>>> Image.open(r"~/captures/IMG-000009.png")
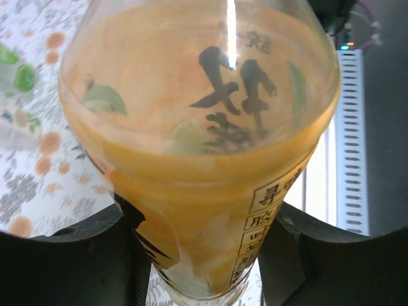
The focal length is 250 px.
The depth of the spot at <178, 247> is 8.5 cm.
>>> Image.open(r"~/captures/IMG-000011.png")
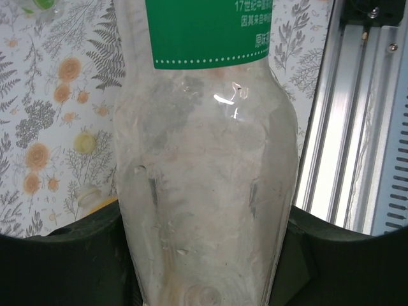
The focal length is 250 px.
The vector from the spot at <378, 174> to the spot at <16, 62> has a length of 56.9 cm.
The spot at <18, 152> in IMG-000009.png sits 43.2 cm from the camera.
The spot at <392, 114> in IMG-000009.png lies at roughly 36.7 cm from the camera.
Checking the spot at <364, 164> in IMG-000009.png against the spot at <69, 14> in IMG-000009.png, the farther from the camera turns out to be the spot at <69, 14> in IMG-000009.png.
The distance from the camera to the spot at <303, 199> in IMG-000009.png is 35.1 cm.
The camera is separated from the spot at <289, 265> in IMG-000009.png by 7.8 cm.
